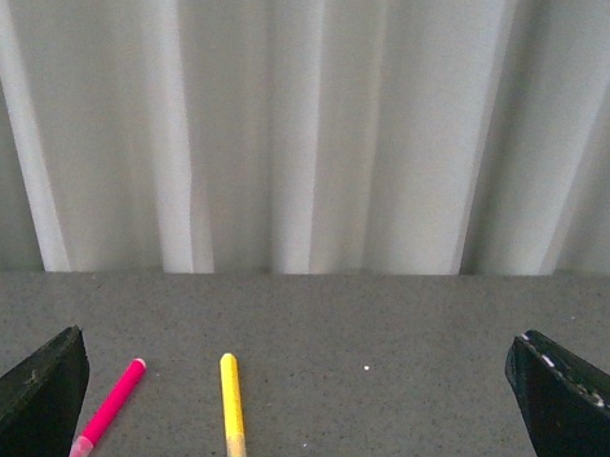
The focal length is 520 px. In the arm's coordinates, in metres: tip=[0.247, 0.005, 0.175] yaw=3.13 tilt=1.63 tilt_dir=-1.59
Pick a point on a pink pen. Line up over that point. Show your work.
Pink pen: pixel (102, 420)
Where the gripper would land: below the image
Error right in the image ≈ -0.139 m
Error up in the image ≈ 0.235 m
Image right, in the arm's axes = (cos(yaw), sin(yaw)) = (cos(3.13), sin(3.13)) = (-1.000, 0.012)
Image up, in the arm's axes = (-sin(yaw), cos(yaw)) = (-0.012, -1.000)
Move = error right × image right + error up × image up = -0.139 × (-1.000, 0.012) + 0.235 × (-0.012, -1.000) = (0.136, -0.237) m
Target = tip + move = (0.247, 0.005) + (0.136, -0.237) = (0.383, -0.232) m
Distance to move = √(0.136² + (-0.237)²) = 0.273 m
Lined up before the move (within 0.02 m)? 0.273 ≥ 0.02, so no
